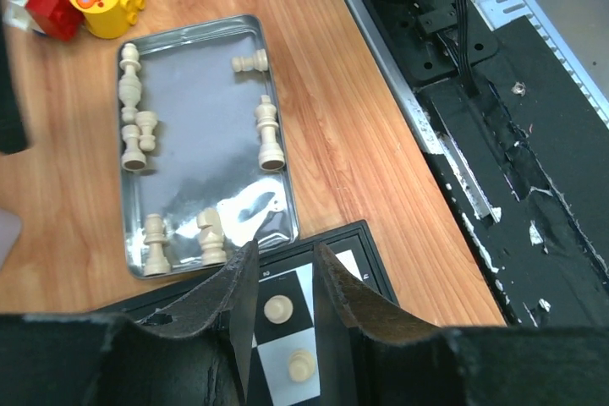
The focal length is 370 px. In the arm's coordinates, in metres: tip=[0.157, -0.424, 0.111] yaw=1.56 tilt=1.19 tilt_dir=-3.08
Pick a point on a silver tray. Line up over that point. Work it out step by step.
Silver tray: pixel (204, 173)
Spot straight below the gripper: (307, 274)
Offset right in the image ≈ -0.075 m
Offset up in the image ≈ 0.072 m
Image right, in the arm's axes = (cos(yaw), sin(yaw)) = (cos(1.56), sin(1.56)) = (0.011, 1.000)
Image up, in the arm's axes = (-sin(yaw), cos(yaw)) = (-1.000, 0.011)
Move = offset right * image right + offset up * image up = -0.075 * (0.011, 1.000) + 0.072 * (-1.000, 0.011) = (-0.073, -0.074) m
Target = tip + move = (0.157, -0.424) + (-0.073, -0.074) = (0.084, -0.498) m
Length of the move = sqrt((-0.073)^2 + (-0.074)^2) = 0.104 m
Lined up before moving (within 0.02 m)? 0.104 >= 0.02, so no
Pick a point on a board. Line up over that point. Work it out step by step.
Board: pixel (286, 262)
Spot straight below the gripper: (307, 274)
Offset right in the image ≈ -0.011 m
Offset up in the image ≈ 0.005 m
Image right, in the arm's axes = (cos(yaw), sin(yaw)) = (cos(1.56), sin(1.56)) = (0.011, 1.000)
Image up, in the arm's axes = (-sin(yaw), cos(yaw)) = (-1.000, 0.011)
Move = offset right * image right + offset up * image up = -0.011 * (0.011, 1.000) + 0.005 * (-1.000, 0.011) = (-0.005, -0.011) m
Target = tip + move = (0.157, -0.424) + (-0.005, -0.011) = (0.152, -0.435) m
Length of the move = sqrt((-0.005)^2 + (-0.011)^2) = 0.012 m
Lined up before moving (within 0.02 m)? 0.012 < 0.02, so yes
